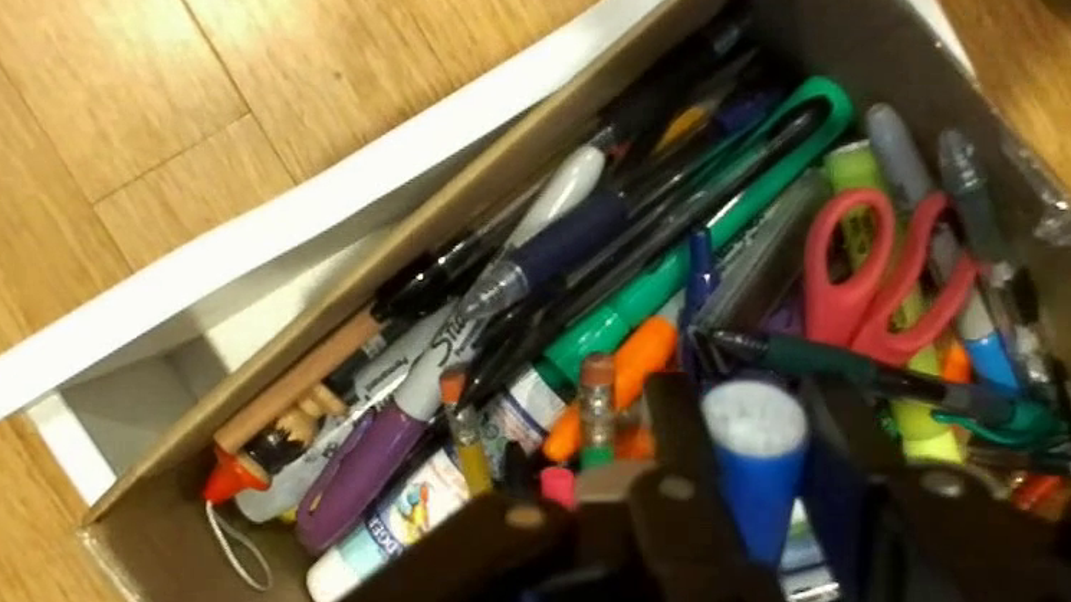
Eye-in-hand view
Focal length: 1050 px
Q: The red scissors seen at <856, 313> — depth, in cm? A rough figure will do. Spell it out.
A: thirty centimetres
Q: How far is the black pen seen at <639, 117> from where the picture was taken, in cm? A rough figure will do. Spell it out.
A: twenty-nine centimetres
